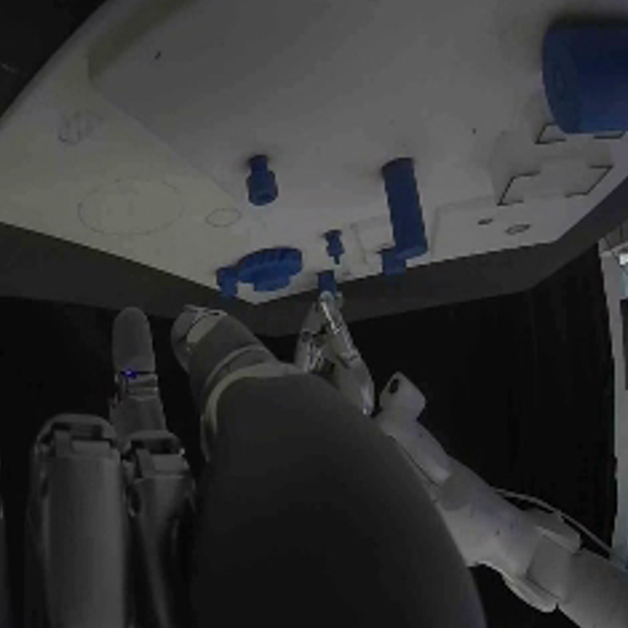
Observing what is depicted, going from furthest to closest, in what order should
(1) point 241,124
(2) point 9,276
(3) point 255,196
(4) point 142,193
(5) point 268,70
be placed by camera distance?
(2) point 9,276
(4) point 142,193
(3) point 255,196
(1) point 241,124
(5) point 268,70

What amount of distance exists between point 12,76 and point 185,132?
0.07 meters

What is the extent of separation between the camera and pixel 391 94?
134 mm

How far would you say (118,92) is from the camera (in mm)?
95

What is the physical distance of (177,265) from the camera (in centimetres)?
28.7

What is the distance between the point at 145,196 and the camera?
18.0 centimetres

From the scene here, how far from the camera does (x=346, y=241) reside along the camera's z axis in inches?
12.72

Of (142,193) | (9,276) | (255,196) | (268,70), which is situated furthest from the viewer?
(9,276)

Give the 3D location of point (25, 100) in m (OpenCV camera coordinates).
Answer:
(-0.096, -0.069, 0.095)

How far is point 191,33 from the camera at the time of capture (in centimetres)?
8.8

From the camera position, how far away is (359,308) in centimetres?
66.4

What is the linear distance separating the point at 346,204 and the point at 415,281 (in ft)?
1.14

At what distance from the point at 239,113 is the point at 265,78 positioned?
17 millimetres

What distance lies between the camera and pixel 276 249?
30.3 cm

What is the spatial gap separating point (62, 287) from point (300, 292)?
285 millimetres

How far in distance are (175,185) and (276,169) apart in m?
0.06

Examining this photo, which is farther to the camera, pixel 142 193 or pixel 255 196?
pixel 142 193

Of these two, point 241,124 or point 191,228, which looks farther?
point 191,228

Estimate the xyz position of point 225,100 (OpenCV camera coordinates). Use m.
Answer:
(-0.027, -0.060, 0.117)

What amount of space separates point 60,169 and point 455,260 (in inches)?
17.12

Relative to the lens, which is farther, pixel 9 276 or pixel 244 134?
pixel 9 276

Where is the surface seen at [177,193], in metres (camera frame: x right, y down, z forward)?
(-0.073, -0.056, 0.190)

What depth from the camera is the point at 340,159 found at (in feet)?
0.56
